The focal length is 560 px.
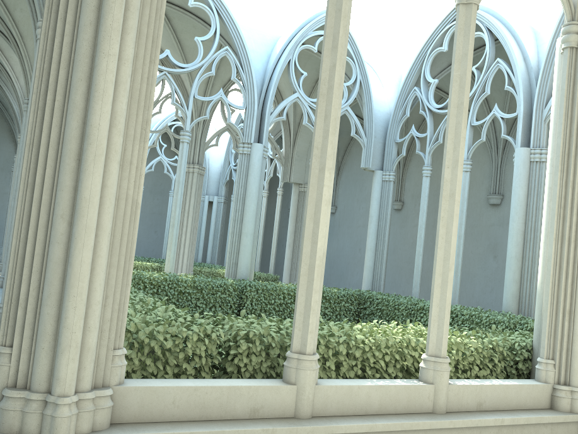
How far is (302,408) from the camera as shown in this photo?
13.0ft

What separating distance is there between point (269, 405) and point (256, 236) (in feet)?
30.6

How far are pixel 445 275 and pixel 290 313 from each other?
7924 millimetres

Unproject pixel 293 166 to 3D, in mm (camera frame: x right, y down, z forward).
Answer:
(146, -1668, 18644)

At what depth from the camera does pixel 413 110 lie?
19.7 metres

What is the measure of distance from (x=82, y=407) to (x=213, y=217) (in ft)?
74.8

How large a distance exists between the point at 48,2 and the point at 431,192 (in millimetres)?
17291

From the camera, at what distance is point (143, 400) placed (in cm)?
347

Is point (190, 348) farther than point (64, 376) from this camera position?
Yes

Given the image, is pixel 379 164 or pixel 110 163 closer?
pixel 110 163

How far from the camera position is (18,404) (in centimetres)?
306

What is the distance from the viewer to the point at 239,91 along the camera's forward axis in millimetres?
18107

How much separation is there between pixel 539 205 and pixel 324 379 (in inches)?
305

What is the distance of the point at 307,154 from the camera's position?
61.8 feet

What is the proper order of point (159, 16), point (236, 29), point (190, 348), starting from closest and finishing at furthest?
point (159, 16) → point (190, 348) → point (236, 29)

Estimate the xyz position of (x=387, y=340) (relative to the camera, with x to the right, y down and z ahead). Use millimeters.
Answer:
(867, 1079, 4886)

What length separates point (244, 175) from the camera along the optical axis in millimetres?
12964

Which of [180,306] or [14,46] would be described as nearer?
[180,306]

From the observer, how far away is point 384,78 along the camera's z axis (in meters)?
16.1

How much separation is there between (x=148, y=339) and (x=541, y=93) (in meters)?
9.49

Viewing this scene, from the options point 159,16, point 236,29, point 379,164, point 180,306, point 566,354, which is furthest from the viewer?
point 379,164

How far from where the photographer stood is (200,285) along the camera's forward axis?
1137 cm

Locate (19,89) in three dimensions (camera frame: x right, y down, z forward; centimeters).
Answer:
(-905, -429, 1880)
